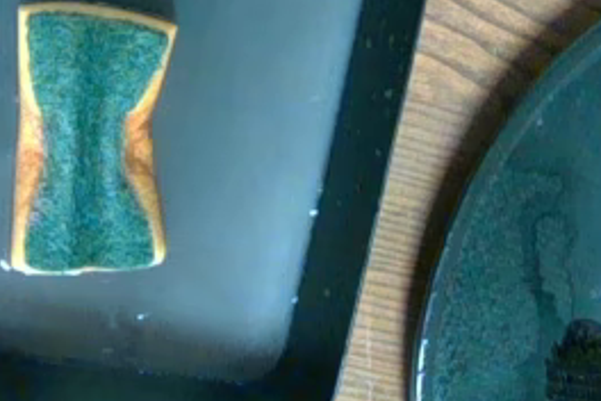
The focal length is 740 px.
Q: Please, the length of the sponge (meters)? No need to be exact.
A: Approx. 0.09 m.
Q: For my lab report, what is the width of the sponge (meters)? No need to be exact.
A: Approx. 0.05 m.
